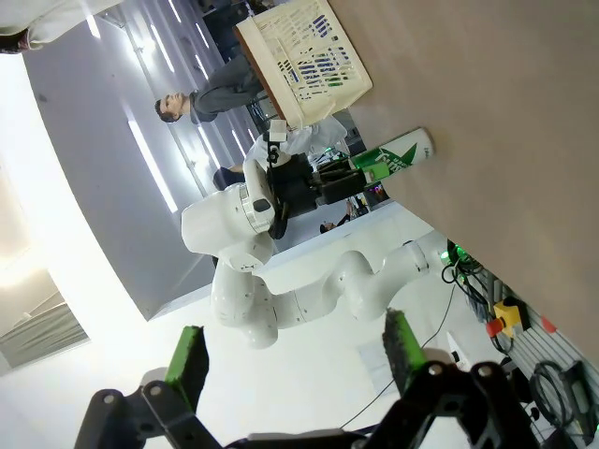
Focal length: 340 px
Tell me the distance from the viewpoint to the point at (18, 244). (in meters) 2.054 meters
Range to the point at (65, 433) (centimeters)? 249.5 centimeters
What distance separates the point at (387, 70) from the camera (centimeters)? 51.7 centimeters
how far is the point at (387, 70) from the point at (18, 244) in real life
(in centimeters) 292.9 centimeters
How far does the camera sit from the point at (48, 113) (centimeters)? 182.4 centimeters
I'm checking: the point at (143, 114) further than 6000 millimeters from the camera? no
